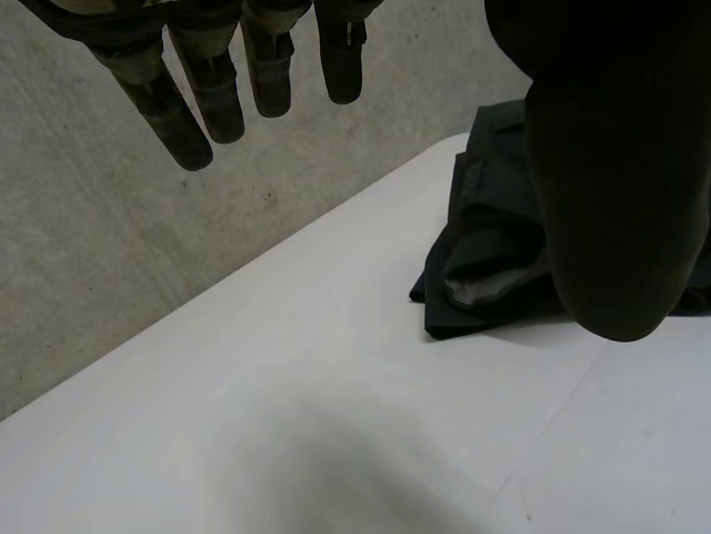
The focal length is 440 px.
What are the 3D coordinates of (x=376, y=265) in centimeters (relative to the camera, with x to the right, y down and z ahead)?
(2.5, -0.7, 56.0)

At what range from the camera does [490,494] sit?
0.875 ft

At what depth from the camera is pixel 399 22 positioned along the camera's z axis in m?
0.828

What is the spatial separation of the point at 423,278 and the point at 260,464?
23.8cm

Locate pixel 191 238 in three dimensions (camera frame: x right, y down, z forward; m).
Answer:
(-0.247, -0.048, 0.653)

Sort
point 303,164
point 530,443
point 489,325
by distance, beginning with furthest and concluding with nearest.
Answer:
point 303,164
point 489,325
point 530,443

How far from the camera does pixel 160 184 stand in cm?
61.6

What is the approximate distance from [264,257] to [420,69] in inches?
19.86

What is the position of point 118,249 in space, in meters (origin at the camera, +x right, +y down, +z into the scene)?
(-0.327, -0.029, 0.595)

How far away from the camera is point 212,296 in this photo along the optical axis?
2.106 ft

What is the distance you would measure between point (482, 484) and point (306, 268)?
40.1 cm

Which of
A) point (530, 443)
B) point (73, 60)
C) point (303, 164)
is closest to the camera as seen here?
point (530, 443)

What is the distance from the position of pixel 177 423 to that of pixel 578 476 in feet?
1.137

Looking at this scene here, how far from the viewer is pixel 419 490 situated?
0.284 metres

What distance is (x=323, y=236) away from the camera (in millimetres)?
696

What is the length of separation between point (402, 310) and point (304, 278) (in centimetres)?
18.2

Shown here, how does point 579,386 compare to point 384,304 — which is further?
point 384,304

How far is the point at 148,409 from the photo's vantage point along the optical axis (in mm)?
454

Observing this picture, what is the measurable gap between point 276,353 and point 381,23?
2.153 feet

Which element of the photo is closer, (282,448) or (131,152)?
(282,448)

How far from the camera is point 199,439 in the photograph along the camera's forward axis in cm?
39.0

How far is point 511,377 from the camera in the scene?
0.339 meters
